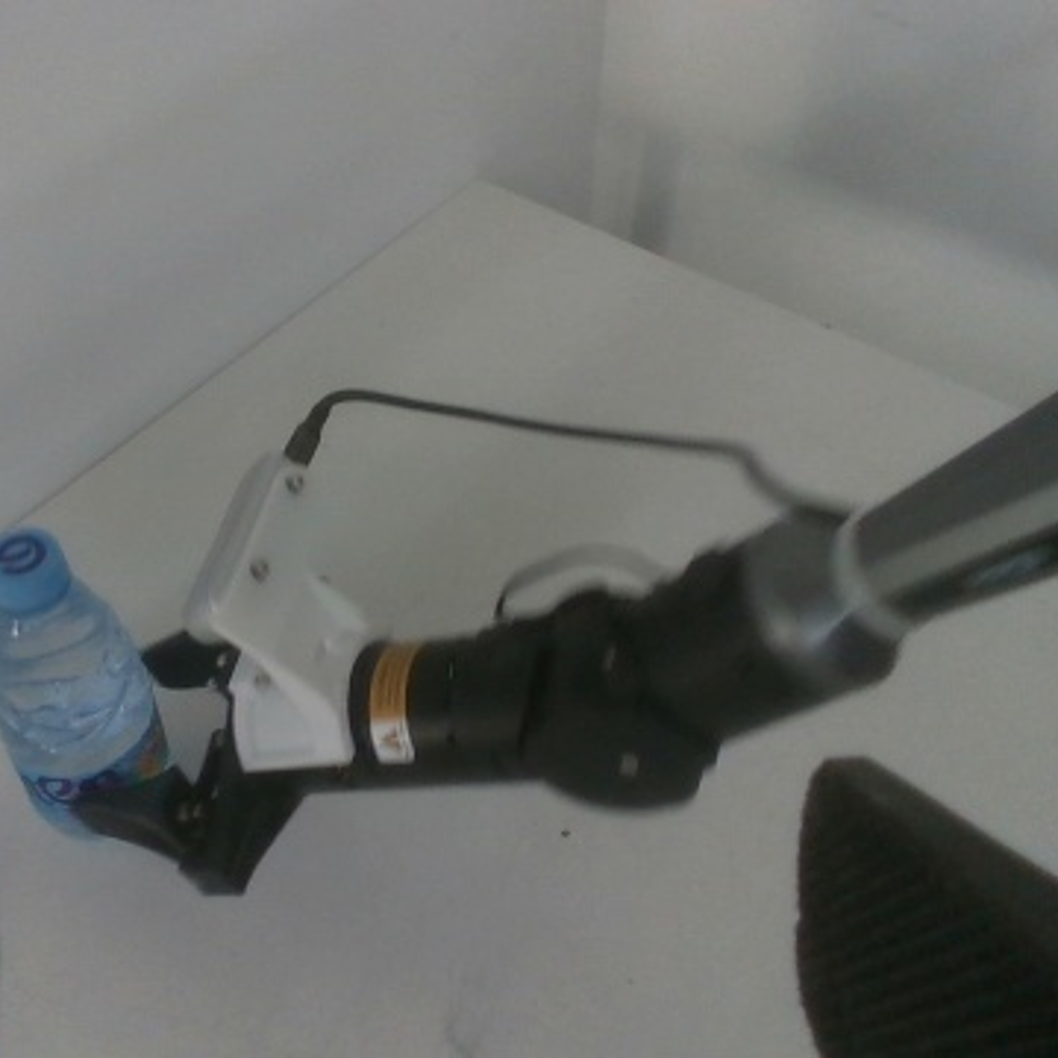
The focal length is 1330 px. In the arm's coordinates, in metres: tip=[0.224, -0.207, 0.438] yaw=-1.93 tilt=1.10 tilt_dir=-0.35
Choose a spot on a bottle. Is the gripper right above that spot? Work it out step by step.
Bottle: at (66, 674)
Where the gripper would land: below the image
Offset right in the image ≈ -0.124 m
Offset up in the image ≈ 0.254 m
Image right, in the arm's axes = (cos(yaw), sin(yaw)) = (cos(-1.93), sin(-1.93)) = (-0.352, -0.936)
Image up, in the arm's axes = (-sin(yaw), cos(yaw)) = (0.936, -0.352)
Move = offset right · image right + offset up · image up = -0.124 · (-0.352, -0.936) + 0.254 · (0.936, -0.352) = (0.281, 0.027) m
New position = tip + move = (0.224, -0.207) + (0.281, 0.027) = (0.505, -0.180) m
Length of the move = √(0.281² + 0.027²) = 0.282 m
Lined up (within 0.02 m)? 0.282 ≥ 0.02, so no
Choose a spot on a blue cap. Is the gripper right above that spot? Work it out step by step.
Blue cap: at (19, 562)
Where the gripper would land: below the image
Offset right in the image ≈ -0.132 m
Offset up in the image ≈ 0.263 m
Image right, in the arm's axes = (cos(yaw), sin(yaw)) = (cos(-1.93), sin(-1.93)) = (-0.352, -0.936)
Image up, in the arm's axes = (-sin(yaw), cos(yaw)) = (0.936, -0.352)
Move = offset right · image right + offset up · image up = -0.132 · (-0.352, -0.936) + 0.263 · (0.936, -0.352) = (0.293, 0.031) m
New position = tip + move = (0.224, -0.207) + (0.293, 0.031) = (0.517, -0.176) m
Length of the move = √(0.293² + 0.031²) = 0.295 m
Lined up (within 0.02 m)? 0.295 ≥ 0.02, so no
